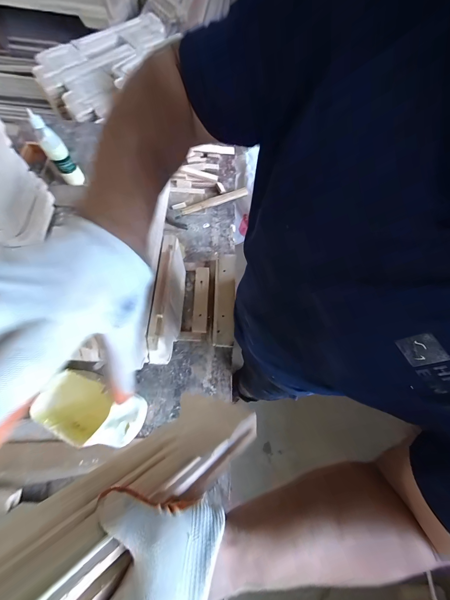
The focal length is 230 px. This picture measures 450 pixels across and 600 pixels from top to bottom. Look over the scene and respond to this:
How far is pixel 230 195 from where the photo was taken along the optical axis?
85.2 centimetres

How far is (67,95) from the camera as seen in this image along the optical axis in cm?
122.9

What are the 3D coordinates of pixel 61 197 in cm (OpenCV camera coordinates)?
(-58.8, -36.8, 80.9)

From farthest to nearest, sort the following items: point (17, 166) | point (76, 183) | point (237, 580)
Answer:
point (76, 183) → point (17, 166) → point (237, 580)

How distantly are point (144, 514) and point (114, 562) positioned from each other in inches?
1.36

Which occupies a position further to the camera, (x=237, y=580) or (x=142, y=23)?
(x=142, y=23)

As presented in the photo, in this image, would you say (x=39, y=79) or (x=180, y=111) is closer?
(x=180, y=111)

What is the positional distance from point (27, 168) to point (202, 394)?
886 mm

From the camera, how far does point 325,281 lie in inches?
9.50

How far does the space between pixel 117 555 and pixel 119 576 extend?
1.6 cm

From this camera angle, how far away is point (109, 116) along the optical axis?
0.218 metres

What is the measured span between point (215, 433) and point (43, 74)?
1931 millimetres

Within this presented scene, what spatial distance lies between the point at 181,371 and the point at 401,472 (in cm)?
52.3

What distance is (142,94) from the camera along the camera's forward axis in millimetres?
228

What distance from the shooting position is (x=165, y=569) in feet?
0.517

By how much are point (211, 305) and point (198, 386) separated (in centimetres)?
25.3

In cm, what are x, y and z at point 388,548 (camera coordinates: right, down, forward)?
(14.9, 22.7, 20.5)

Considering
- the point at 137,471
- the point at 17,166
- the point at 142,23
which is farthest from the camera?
the point at 142,23

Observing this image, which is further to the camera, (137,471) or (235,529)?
(137,471)

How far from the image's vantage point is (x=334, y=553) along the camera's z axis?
0.666ft

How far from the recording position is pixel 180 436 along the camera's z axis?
287 mm

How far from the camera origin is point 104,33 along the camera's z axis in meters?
1.360

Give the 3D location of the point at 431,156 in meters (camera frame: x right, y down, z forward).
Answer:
(0.182, -0.126, 0.198)
